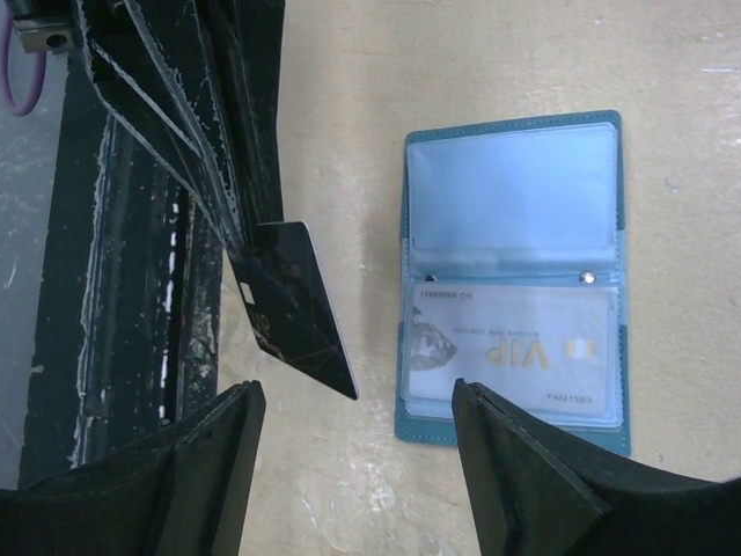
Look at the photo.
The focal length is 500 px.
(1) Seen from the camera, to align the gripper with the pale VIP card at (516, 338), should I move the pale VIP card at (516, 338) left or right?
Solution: Left.
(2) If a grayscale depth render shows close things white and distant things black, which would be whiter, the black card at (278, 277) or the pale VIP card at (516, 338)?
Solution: The black card.
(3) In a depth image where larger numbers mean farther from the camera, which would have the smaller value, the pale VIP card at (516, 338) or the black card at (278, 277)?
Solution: The black card.
